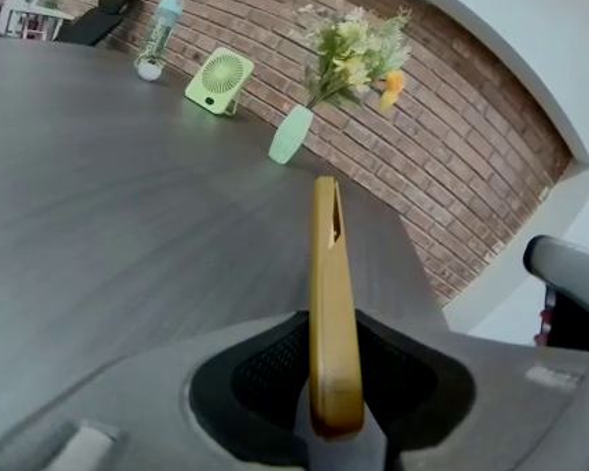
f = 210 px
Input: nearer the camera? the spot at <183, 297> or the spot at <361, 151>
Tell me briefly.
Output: The spot at <183, 297>, it seems.
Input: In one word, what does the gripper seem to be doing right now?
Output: Holding
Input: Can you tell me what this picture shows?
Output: A gripper with black fingers holds a slim yellowish-brown object by a dark tabletop, with a small green fan, a bottle and a vase of flowers near a brick wall.
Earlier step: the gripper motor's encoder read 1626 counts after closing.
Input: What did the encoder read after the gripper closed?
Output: 1626 counts
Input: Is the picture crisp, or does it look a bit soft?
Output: It looks a bit soft and blurry, though the scene is bright enough to make out the main things.
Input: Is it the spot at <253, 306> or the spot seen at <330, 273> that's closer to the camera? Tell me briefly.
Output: The spot seen at <330, 273> is nearer the lens.
